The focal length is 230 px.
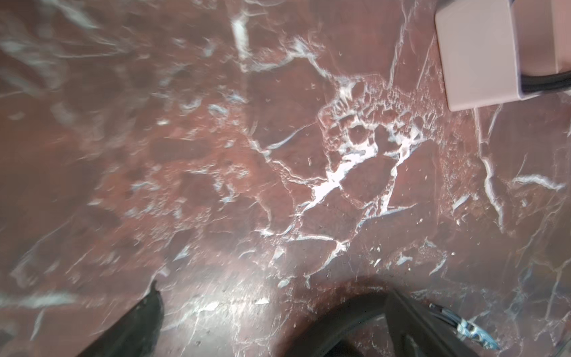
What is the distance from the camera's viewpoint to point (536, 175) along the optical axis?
366mm

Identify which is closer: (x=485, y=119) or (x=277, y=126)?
(x=277, y=126)

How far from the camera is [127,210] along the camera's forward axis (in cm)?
18.9

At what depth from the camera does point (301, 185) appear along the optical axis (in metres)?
0.24

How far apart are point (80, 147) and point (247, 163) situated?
0.14 metres

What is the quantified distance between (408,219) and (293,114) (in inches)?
7.52

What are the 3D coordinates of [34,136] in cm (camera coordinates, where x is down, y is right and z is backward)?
(-3.0, -19.3, -16.4)

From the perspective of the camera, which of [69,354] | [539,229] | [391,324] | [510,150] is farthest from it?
[539,229]

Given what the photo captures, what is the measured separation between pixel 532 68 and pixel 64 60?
43.6cm

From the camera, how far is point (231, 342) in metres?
0.23

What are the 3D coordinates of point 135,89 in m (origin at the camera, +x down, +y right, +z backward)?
(-0.071, -0.127, -0.183)

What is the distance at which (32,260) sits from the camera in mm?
170

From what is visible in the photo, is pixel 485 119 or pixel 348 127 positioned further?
pixel 485 119

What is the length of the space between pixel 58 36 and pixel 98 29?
2.8 centimetres

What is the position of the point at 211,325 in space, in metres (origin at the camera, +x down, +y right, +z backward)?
(0.133, -0.072, -0.220)

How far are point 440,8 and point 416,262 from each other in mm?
299

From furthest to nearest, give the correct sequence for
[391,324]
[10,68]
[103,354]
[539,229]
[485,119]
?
1. [539,229]
2. [485,119]
3. [10,68]
4. [391,324]
5. [103,354]

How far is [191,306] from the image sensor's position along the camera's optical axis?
21.3 cm

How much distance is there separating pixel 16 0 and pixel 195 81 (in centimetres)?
13.2

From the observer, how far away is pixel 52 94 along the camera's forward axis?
0.17 meters

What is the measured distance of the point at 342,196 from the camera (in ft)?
0.84

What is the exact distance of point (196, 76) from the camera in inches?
7.78

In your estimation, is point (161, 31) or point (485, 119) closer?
point (161, 31)
